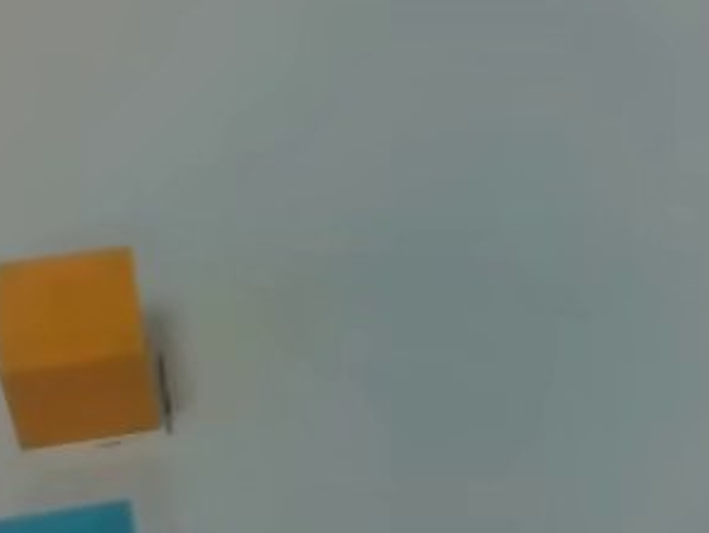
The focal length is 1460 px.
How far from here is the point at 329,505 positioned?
1.404 ft

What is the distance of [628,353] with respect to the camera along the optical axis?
46.7 cm

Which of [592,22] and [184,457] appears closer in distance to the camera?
[184,457]

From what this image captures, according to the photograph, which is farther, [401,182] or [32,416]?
[401,182]

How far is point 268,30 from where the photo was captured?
572 millimetres

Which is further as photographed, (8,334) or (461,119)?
(461,119)

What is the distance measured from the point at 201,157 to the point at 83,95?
5.5 centimetres

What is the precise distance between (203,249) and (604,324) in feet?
0.444

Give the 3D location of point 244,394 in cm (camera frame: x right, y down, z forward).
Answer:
(-3.4, 4.0, 45.4)

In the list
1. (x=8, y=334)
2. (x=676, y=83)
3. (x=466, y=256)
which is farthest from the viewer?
(x=676, y=83)

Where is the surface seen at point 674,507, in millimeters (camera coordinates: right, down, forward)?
(94, 71, 429)

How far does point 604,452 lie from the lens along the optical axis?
0.441m

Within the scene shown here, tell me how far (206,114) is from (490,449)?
0.176m

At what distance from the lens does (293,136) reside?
1.749ft

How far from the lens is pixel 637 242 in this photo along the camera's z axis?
50.1cm

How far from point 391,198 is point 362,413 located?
9.4 cm

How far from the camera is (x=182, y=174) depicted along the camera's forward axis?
0.519m

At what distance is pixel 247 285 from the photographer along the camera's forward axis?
484mm

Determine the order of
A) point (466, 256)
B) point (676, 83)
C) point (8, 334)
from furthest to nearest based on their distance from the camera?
point (676, 83) > point (466, 256) > point (8, 334)

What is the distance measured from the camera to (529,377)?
0.461m

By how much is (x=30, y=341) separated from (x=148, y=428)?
48mm

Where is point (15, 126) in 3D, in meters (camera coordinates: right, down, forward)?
(-0.121, -0.050, 0.533)

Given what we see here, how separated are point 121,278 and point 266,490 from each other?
0.075 m
